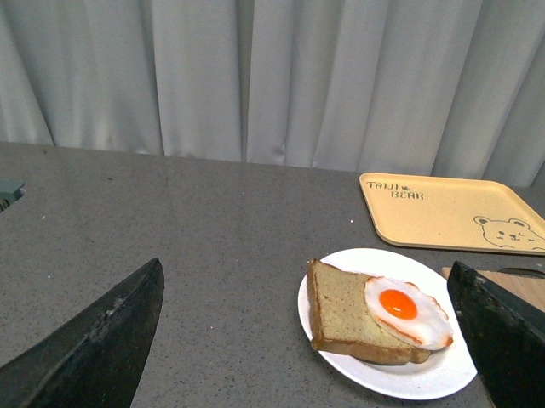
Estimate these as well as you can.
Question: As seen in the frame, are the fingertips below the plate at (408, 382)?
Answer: No.

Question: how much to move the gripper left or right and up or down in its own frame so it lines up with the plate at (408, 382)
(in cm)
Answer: Right: 12.1 cm, then down: 24.2 cm.

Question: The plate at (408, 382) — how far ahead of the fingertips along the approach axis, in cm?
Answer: 11.8 cm.

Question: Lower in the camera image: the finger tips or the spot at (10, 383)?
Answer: The spot at (10, 383).

